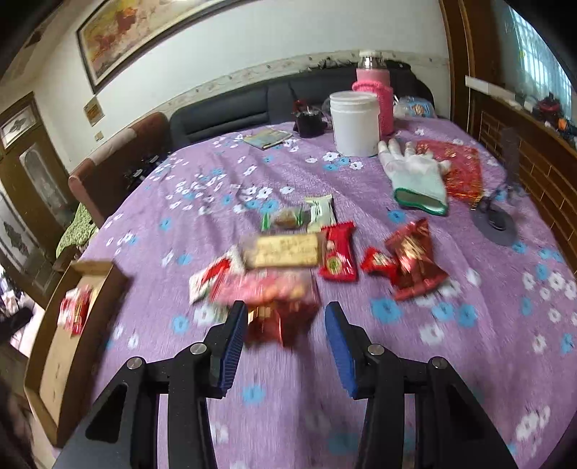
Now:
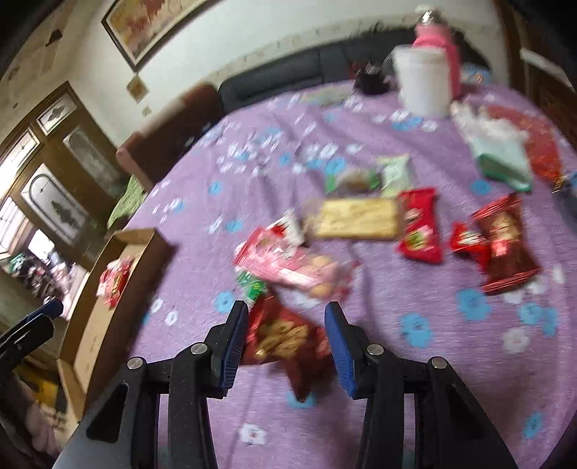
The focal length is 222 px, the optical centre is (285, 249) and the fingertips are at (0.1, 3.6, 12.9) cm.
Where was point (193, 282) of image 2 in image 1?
[150, 309]
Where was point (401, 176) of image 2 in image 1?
[323, 214]
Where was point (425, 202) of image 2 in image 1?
[342, 235]
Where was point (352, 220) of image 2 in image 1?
[281, 252]
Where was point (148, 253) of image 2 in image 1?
[108, 283]
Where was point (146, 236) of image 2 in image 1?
[102, 267]
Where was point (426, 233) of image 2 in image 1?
[343, 259]
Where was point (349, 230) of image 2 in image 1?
[279, 260]
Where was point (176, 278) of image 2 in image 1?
[134, 306]
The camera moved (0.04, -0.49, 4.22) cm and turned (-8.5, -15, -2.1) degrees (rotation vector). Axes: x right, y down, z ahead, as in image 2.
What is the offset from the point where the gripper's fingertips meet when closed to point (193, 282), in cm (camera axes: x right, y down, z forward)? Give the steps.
Same point in image 1: (150, 309)
Lens distortion: too large to triangulate
Depth by eye ≈ 22.3 cm
Right of the camera ≈ -9.9 cm
Down from the camera ≈ 3.6 cm
Offset = (right, down, depth) − fingertips = (-9.9, 3.6, 22.3) − (0.1, 3.6, 12.9) = (-10.0, 0.0, 9.4) cm
Between the fingers? no
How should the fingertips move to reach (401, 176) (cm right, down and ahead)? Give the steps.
Same point in image 1: (323, 214)
Lens distortion: too large to triangulate
Depth by eye ≈ 17.4 cm
Right of the camera ≈ 10.6 cm
Down from the camera ≈ -6.6 cm
Offset = (right, down, depth) − fingertips = (10.6, -6.6, 17.4) − (0.1, 3.6, 12.9) = (10.5, -10.2, 4.5) cm
Between the fingers? no
